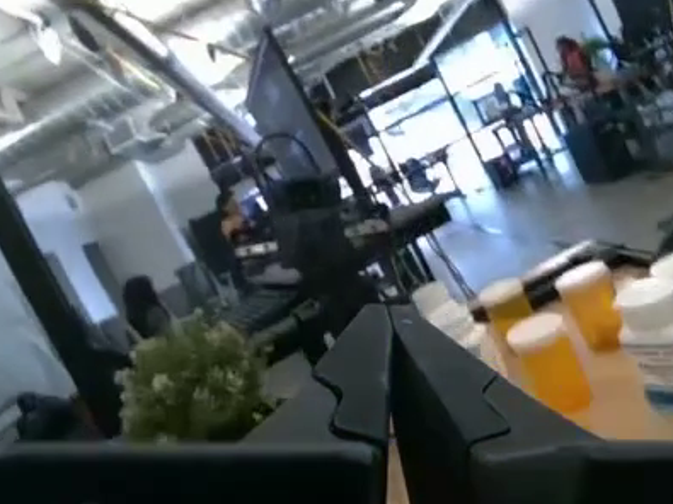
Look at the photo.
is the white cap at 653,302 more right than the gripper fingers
Yes
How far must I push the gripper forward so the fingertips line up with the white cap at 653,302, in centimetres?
20.4 cm
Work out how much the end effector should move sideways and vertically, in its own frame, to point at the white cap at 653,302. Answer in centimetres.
18.1 cm to the right, 10.4 cm down
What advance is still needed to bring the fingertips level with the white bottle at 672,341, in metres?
0.193 m
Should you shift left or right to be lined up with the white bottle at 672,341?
Right
